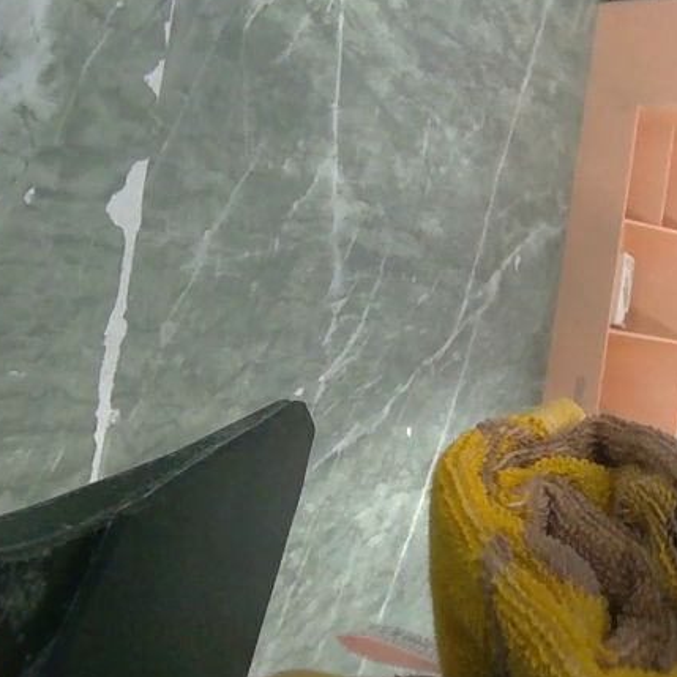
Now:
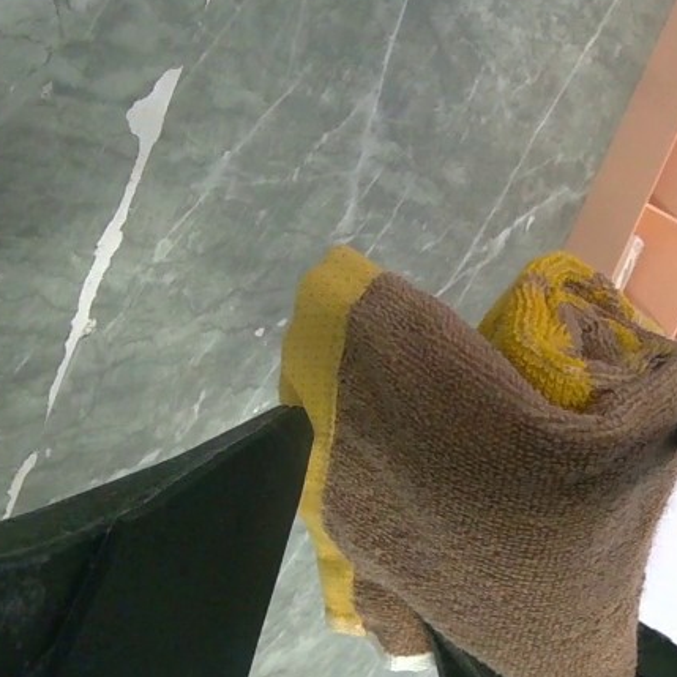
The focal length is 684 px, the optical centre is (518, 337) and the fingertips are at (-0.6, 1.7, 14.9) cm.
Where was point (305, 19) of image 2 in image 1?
[250, 100]
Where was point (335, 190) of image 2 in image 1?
[318, 254]
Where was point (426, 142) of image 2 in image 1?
[394, 198]
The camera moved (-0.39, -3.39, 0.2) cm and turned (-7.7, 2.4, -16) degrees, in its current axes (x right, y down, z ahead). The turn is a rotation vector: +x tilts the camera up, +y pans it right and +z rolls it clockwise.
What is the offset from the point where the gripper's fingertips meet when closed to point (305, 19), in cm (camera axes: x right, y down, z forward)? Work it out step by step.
Match in image 1: (250, 100)
Lens distortion: small
Without the rotation = (250, 100) rotated by (7.7, -2.4, 16) degrees = (294, -89)
Shift in y = -89 − 19 = -108 px
Pixels from centre = -89 − 337 = -426 px
Depth = (focal length × move down − pixels from centre × move ahead) ÷ shift = (684 × (-3.39) − (-426) × 0.2) ÷ (-108) = (-2318.76 − (-85.2)) ÷ (-108) = -2233.56 ÷ (-108) = 20.7 cm
Right of the camera ≈ -6.5 cm
Down from the camera ≈ -9.7 cm
From the fingertips = (right, down, depth) − fingertips = (-6.5, -9.7, 20.7) − (-0.6, 1.7, 14.9) = (-5.9, -11.4, 5.8) cm
Between the fingers? no
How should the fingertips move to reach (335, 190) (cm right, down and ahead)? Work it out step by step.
Match in image 1: (318, 254)
Lens distortion: small
Without the rotation = (318, 254) rotated by (7.7, -2.4, 16) degrees = (325, 99)
Shift in y = 99 − 190 = -91 px
Pixels from centre = 99 − 337 = -238 px
Depth = (focal length × move down − pixels from centre × move ahead) ÷ shift = (684 × (-3.39) − (-238) × 0.2) ÷ (-91) = (-2318.76 − (-47.6)) ÷ (-91) = -2271.16 ÷ (-91) = 25.0 cm
Right of the camera = (x − centre x) × depth ÷ focal length = (335 − 518) × 25.0 ÷ 684 = -6.7 cm
Down from the camera = (y − centre y) × depth ÷ focal length = (190 − 337) × 25.0 ÷ 684 = -5.4 cm
From the fingertips = (right, down, depth) − fingertips = (-6.7, -5.4, 25.0) − (-0.6, 1.7, 14.9) = (-6.1, -7.1, 10.1) cm
Between the fingers? no
